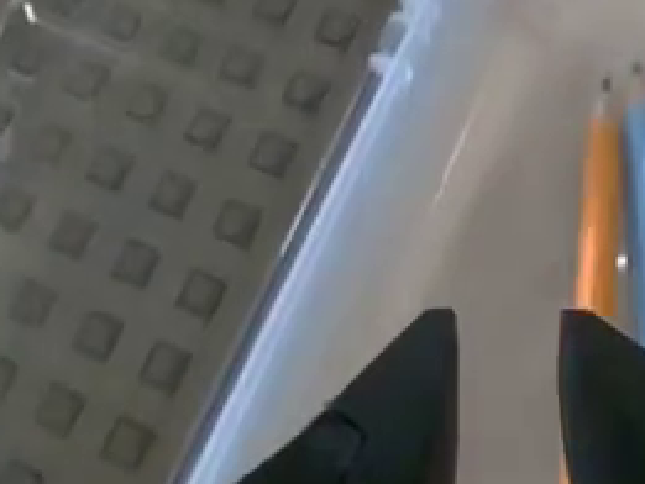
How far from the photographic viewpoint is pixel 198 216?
18.4cm

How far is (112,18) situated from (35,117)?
3.0cm

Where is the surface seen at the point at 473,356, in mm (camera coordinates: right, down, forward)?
(31, 23, 161)

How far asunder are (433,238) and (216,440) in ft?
0.199

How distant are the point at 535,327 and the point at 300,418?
50mm

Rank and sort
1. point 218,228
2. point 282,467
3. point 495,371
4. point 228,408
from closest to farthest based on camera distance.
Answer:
point 282,467 < point 228,408 < point 495,371 < point 218,228

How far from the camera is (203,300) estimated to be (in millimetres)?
178

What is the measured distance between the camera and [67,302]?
186mm

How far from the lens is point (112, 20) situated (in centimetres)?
20.2

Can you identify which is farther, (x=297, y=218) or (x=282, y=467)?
(x=297, y=218)

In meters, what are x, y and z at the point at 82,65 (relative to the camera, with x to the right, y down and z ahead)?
(-0.057, -0.043, 0.201)

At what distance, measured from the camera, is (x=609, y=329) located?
0.094m

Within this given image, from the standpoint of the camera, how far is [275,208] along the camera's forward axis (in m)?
0.180

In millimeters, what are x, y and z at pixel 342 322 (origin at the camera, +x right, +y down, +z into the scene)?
(4, 16, 161)

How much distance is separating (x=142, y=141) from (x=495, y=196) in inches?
3.25

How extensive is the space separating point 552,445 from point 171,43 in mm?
126

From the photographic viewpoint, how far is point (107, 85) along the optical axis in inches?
7.80

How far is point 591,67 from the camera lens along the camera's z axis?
16.9 cm

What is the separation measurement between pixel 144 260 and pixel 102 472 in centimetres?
4.5

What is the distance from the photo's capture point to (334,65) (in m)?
0.185

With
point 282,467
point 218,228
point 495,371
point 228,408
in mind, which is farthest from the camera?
point 218,228

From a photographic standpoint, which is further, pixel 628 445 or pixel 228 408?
pixel 228 408

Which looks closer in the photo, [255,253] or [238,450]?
[238,450]
